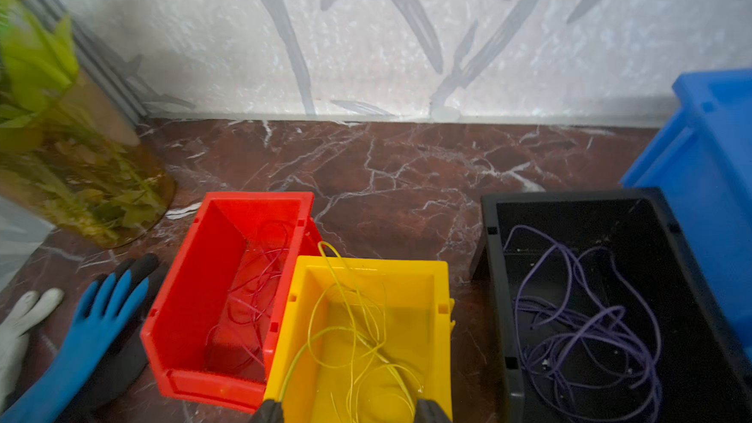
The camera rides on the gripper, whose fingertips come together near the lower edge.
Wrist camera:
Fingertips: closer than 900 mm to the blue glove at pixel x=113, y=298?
Yes
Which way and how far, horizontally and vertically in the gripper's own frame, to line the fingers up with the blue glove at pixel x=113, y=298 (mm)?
left 267, then down 107
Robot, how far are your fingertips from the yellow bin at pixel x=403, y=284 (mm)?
147
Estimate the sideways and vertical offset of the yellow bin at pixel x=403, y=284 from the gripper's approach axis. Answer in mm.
right 44, then down 42
